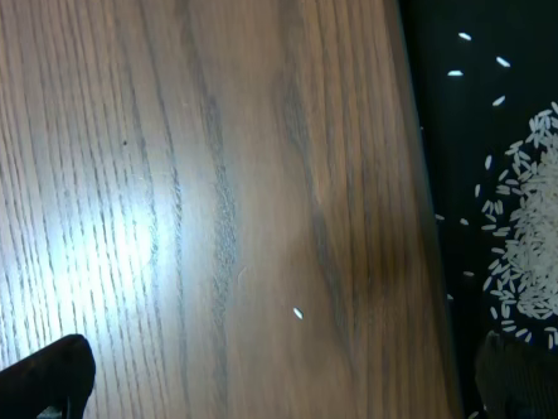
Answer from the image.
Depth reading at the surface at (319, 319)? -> 20.4 cm
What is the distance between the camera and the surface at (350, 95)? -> 19.7 cm
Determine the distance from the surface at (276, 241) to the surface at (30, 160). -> 12.9 cm
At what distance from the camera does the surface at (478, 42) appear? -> 19.1 cm
